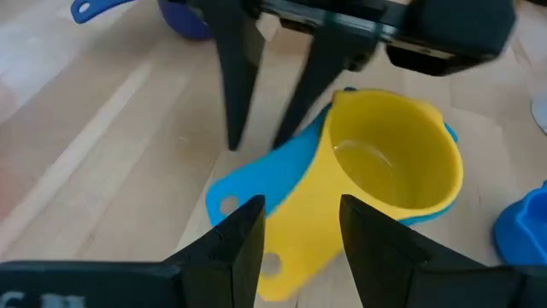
<question>How far left or right should I steer the arm to line up with the light blue cup at 266,174? In cm, please. Digits only. Positive means right.</question>
<answer>-1.5</answer>
<question>How far forward along the tool axis does the light blue cup at 266,174 sit relative to the gripper's fingertips? In cm, please. Digits only.</question>
<answer>3.1</answer>
